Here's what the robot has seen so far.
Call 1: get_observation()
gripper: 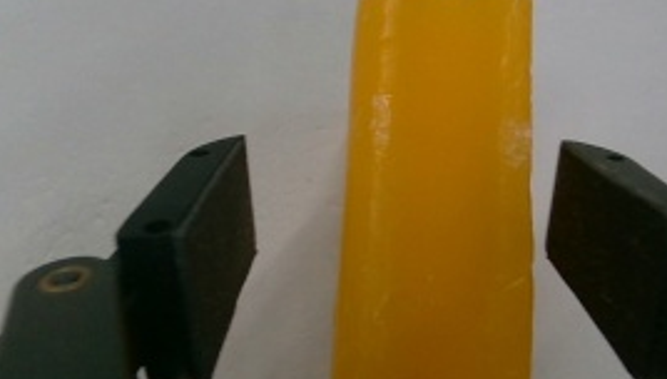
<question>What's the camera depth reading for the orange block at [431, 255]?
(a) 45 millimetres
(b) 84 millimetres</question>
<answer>b</answer>
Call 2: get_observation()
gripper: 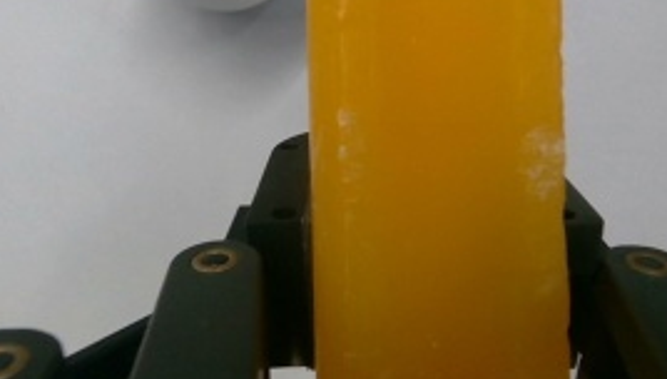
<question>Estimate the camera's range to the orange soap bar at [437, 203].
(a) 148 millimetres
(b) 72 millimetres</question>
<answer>b</answer>
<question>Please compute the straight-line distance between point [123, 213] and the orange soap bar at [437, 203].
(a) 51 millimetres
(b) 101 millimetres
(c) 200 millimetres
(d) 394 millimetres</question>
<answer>c</answer>
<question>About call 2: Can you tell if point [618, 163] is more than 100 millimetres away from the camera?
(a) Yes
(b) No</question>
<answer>a</answer>
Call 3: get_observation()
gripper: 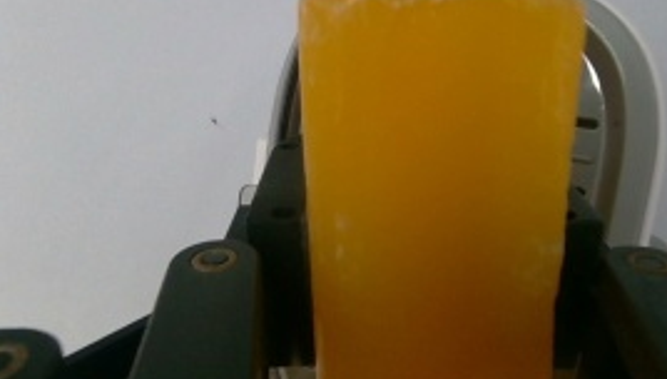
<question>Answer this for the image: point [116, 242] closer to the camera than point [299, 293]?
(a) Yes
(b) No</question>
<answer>b</answer>
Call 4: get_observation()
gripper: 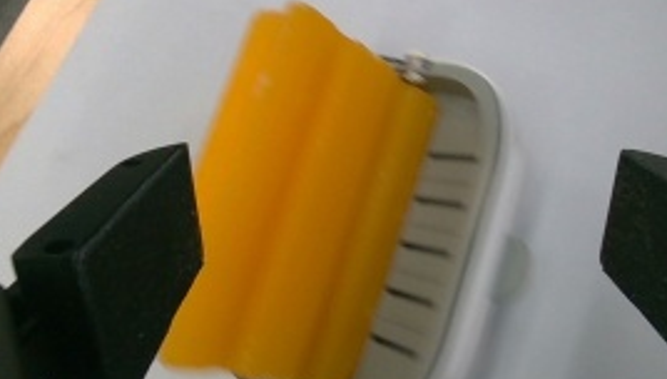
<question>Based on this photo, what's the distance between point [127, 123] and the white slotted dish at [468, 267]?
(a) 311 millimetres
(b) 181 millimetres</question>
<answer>b</answer>
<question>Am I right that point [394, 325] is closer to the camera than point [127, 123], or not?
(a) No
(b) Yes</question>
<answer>b</answer>
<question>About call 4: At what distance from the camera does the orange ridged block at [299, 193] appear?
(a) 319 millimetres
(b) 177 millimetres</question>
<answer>b</answer>
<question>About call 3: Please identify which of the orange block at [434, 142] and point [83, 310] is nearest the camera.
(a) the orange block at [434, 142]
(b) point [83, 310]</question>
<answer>a</answer>
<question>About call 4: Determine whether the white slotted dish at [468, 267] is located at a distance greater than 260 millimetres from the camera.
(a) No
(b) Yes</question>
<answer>a</answer>
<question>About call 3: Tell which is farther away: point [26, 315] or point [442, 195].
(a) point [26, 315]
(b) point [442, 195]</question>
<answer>a</answer>
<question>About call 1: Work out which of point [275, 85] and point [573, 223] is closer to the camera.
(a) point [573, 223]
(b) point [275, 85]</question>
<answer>a</answer>
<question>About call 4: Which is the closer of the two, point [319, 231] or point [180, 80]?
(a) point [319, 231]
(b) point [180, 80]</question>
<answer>a</answer>
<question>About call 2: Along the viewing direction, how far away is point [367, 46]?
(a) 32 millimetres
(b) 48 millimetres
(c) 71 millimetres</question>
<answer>c</answer>
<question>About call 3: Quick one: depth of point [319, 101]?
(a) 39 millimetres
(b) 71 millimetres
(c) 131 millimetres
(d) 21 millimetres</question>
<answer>b</answer>
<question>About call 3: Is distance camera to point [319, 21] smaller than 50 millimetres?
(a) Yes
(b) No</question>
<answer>b</answer>
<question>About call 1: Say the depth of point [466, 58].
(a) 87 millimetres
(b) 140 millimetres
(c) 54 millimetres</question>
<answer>a</answer>
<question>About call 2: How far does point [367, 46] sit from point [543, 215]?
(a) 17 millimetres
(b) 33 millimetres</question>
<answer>b</answer>
